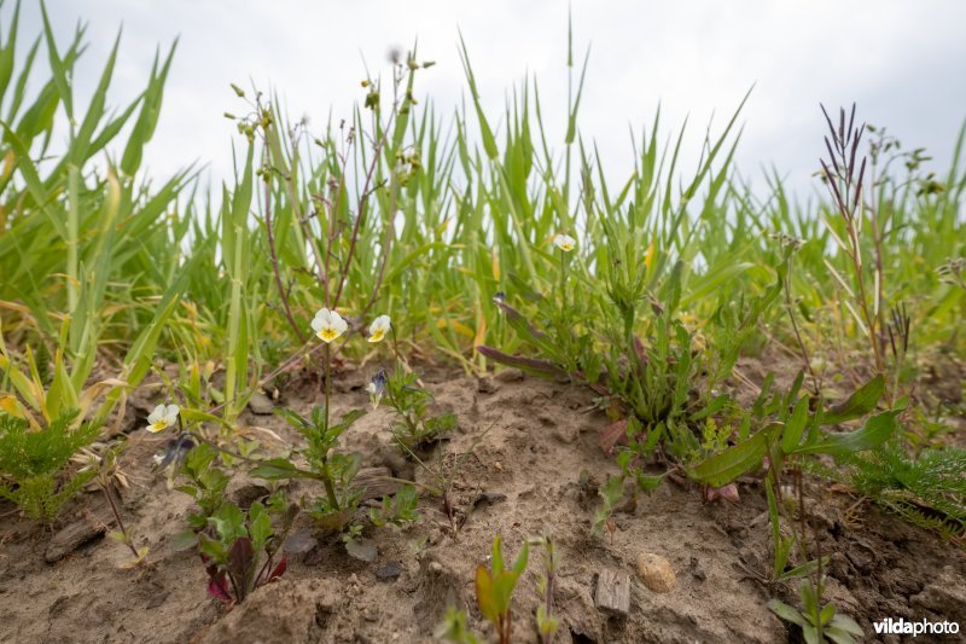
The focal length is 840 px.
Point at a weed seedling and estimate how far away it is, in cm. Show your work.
Pixel: (245, 547)
Edges: (211, 595), (283, 494)
Size in the image = sqrt((283 - 211)^2 + (595 - 494)^2) = 124 px
True size ≈ 4.6 cm
Distance from the camera = focal length * true size / size in the image = 840 * 4.6 / 124 = 31.2 cm
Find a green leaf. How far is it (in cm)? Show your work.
Pixel: (855, 437)
Edges: (791, 452), (897, 423)
Size in the image = sqrt((897 - 791)^2 + (452 - 423)^2) = 110 px
True size ≈ 4.3 cm
Distance from the camera = focal length * true size / size in the image = 840 * 4.3 / 110 = 32.8 cm
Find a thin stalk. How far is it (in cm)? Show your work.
Pixel: (277, 262)
Edges: (263, 183), (298, 341)
Size in the image = sqrt((298 - 263)^2 + (341 - 183)^2) = 162 px
True size ≈ 8.5 cm
Distance from the camera = focal length * true size / size in the image = 840 * 8.5 / 162 = 44.1 cm
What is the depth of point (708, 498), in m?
0.37
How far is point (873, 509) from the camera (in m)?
0.37
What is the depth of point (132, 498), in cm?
39.9
